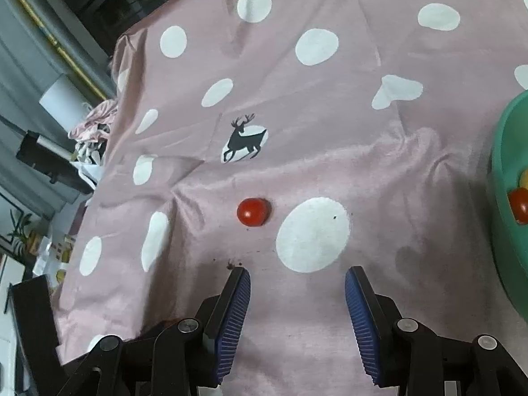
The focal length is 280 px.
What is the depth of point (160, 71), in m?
0.490
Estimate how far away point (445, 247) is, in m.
0.166
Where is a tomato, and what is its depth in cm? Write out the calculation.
Pixel: (253, 212)
Endpoints: (254, 198), (254, 227)
Apparent span = 227 − 198 = 29 px
Physical span ≈ 2.7 cm
Depth = focal length × physical span ÷ apparent span = 280 × 2.7 ÷ 29 = 26.1 cm
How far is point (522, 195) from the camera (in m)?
0.157
